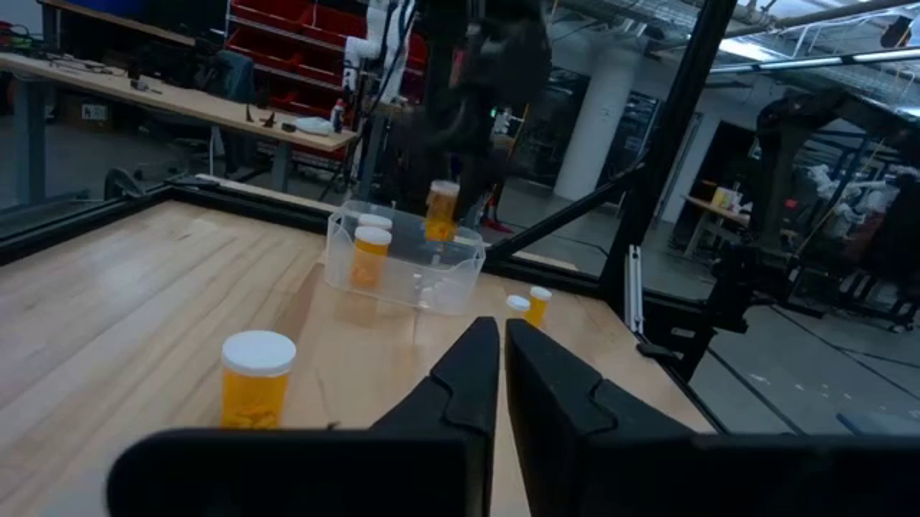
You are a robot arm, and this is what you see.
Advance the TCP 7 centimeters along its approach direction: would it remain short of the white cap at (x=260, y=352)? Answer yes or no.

yes

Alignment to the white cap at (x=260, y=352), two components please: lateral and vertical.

left by 13.9 centimeters / down by 9.7 centimeters

